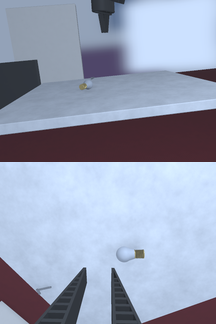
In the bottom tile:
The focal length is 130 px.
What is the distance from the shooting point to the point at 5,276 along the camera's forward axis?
4.450ft

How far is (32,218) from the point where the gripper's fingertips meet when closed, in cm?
32.9

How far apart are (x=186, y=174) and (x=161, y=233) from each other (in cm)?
14.8

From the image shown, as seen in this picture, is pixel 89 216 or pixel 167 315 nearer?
pixel 89 216

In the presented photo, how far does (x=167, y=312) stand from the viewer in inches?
18.15

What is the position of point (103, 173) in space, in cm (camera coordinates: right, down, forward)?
(-1.0, -16.6, 30.6)

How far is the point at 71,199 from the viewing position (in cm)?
33.4

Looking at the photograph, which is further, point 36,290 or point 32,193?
point 36,290

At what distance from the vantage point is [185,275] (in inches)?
15.63

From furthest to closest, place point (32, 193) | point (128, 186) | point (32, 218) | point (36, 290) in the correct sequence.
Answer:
1. point (36, 290)
2. point (32, 218)
3. point (32, 193)
4. point (128, 186)

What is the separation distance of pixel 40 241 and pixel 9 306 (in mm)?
1678

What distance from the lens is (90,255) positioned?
394mm

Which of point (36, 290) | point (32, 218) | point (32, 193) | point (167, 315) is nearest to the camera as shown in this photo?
point (32, 193)

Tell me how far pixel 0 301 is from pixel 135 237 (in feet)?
6.209

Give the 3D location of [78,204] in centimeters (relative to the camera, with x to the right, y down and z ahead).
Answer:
(-7.7, -10.2, 33.7)

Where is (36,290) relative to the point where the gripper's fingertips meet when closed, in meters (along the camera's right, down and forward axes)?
(-0.247, 0.138, 0.334)

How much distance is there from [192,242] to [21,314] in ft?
6.506

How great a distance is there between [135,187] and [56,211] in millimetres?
214

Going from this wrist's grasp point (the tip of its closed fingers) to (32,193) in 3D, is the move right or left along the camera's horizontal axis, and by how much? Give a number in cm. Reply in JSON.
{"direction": "left", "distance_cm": 18.8}

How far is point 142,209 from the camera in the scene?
0.331 metres

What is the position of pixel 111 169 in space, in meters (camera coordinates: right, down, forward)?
(0.007, -0.172, 0.302)

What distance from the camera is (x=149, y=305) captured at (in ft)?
1.495

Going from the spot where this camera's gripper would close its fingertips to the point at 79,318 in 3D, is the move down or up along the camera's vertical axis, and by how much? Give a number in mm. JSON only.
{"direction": "down", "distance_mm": 265}

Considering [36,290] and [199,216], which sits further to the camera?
[36,290]

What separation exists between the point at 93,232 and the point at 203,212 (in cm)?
28.9

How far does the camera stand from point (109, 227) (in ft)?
1.169

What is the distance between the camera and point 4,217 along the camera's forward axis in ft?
1.202
